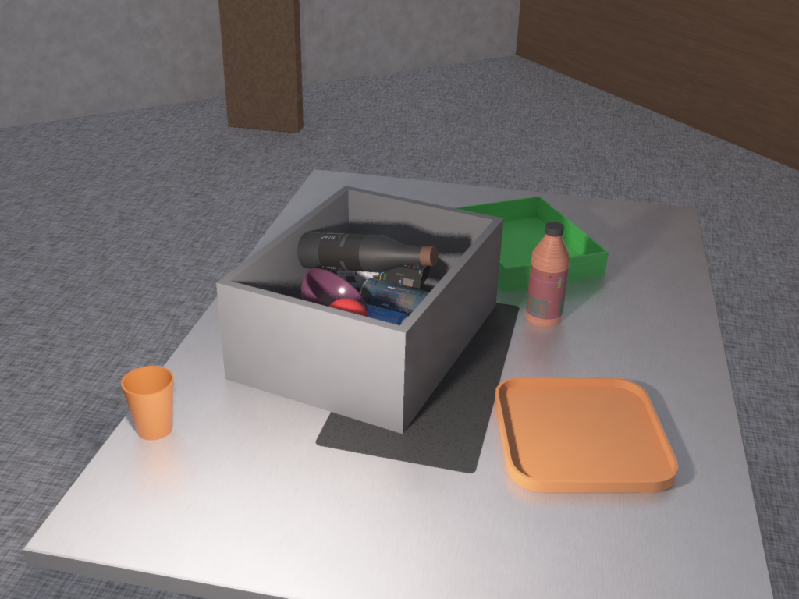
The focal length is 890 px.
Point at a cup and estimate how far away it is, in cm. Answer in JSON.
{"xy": [152, 405], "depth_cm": 121.0}
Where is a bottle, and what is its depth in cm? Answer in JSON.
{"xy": [360, 253], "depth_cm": 140.0}
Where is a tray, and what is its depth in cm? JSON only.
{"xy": [583, 436], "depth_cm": 127.1}
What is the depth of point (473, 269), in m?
1.405
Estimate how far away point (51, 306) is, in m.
2.834
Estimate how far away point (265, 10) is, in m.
3.983
